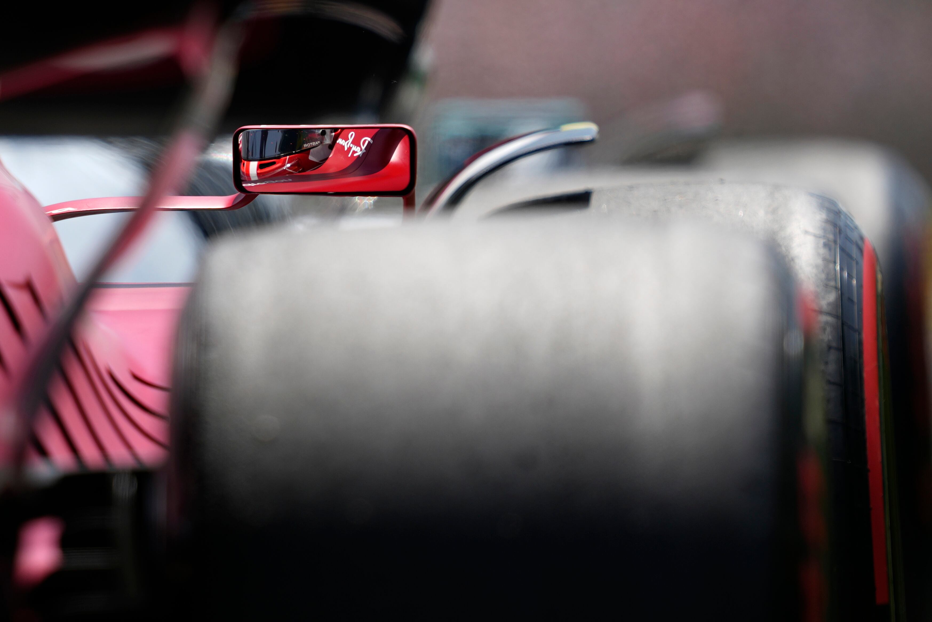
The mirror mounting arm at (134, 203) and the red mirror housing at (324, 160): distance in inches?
about 9.8 in
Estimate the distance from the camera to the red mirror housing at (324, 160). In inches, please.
about 44.8 in
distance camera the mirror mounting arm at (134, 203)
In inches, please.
about 50.0 in
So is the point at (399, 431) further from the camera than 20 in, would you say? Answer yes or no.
yes
